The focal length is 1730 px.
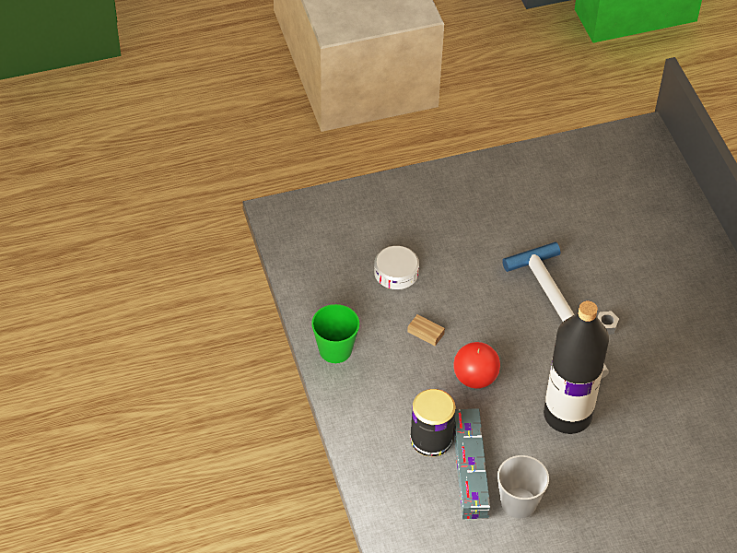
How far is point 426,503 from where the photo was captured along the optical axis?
9.797ft

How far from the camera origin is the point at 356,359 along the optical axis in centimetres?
317.2

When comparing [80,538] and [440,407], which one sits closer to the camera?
[440,407]

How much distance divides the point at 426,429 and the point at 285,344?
1035 mm

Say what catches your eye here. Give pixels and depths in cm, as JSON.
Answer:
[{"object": "cup", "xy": [521, 485], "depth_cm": 299.9}, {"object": "hammer", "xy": [543, 277], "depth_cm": 326.7}]

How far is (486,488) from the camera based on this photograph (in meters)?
2.963

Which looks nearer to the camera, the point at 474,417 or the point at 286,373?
the point at 474,417

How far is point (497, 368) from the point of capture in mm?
3099

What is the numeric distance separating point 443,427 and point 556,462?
0.734 feet

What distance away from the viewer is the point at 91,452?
12.379ft

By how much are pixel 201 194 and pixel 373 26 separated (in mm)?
586

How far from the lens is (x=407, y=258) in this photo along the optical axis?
3276 millimetres

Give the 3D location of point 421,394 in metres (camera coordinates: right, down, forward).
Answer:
(0.091, 0.203, 2.994)

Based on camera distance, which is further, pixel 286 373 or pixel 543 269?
pixel 286 373

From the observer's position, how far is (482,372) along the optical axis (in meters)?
3.082

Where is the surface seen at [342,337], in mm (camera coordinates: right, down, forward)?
(-48, 113, 3196)

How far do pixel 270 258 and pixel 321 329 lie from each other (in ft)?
0.730

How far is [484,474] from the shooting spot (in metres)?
2.980
